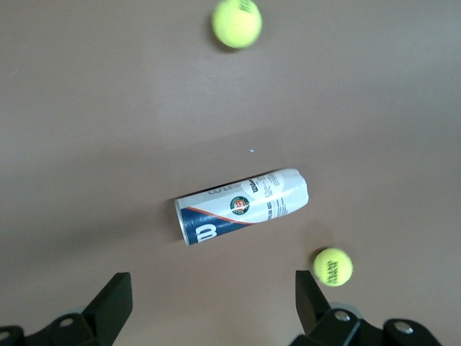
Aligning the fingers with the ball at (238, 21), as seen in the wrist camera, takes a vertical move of 24.3 cm up.
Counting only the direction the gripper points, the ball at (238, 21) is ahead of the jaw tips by 24.6 cm.
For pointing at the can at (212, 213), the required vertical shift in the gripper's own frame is down.
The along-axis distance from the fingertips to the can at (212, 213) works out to 25.1 cm.
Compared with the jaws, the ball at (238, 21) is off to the right.
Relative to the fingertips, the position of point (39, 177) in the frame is higher.
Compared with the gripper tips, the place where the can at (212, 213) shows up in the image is higher.
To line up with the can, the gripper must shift left.
